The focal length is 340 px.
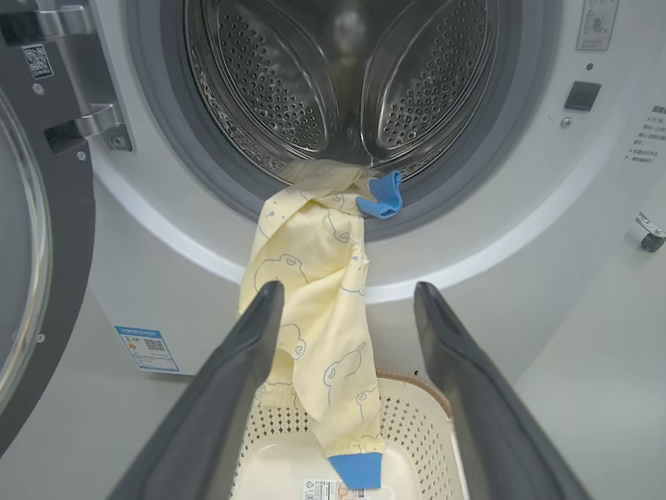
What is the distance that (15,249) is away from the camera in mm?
193

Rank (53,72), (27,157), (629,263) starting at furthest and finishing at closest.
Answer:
1. (629,263)
2. (53,72)
3. (27,157)

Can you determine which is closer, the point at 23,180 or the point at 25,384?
the point at 23,180

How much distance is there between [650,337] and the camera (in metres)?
0.65

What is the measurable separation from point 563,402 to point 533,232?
0.39m

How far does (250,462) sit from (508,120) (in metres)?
0.50

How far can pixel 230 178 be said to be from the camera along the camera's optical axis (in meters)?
0.33

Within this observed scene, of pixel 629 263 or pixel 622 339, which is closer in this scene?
pixel 622 339

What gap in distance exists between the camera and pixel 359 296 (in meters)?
0.35

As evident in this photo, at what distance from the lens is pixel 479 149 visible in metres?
0.29

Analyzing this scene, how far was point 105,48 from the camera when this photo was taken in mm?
260

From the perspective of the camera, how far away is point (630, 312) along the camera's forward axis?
2.290 feet

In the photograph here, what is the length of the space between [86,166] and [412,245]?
0.30m

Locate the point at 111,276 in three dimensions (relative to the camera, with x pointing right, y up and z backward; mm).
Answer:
(-254, -31, -396)

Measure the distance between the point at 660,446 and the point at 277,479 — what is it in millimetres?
579

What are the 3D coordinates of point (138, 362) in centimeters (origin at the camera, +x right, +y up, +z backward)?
(-28.8, -16.6, -51.3)

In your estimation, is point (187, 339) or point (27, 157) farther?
point (187, 339)

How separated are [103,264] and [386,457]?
1.416 ft

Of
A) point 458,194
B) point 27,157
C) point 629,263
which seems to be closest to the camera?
point 27,157

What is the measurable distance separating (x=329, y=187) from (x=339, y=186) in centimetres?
1.4

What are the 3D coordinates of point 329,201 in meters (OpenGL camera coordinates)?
(-0.005, 0.050, -0.357)

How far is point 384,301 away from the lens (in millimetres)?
388

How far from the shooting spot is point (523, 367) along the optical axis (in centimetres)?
45.6
